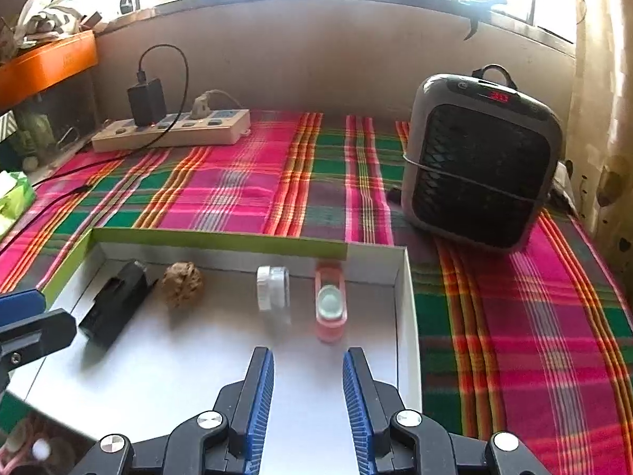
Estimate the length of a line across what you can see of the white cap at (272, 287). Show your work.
True size ≈ 2.6 cm
Endpoints: (272, 266), (272, 309)
Apparent size = 309 − 266 = 43 px
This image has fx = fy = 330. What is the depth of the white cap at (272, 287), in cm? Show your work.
Depth = focal length × true size ÷ apparent size = 330 × 2.6 ÷ 43 = 20.0 cm
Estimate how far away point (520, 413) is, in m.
0.15
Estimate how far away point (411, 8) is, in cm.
35.1
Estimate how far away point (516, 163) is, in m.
0.18
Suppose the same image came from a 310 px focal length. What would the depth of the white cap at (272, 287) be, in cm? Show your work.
Depth = focal length × true size ÷ apparent size = 310 × 2.6 ÷ 43 = 18.7 cm
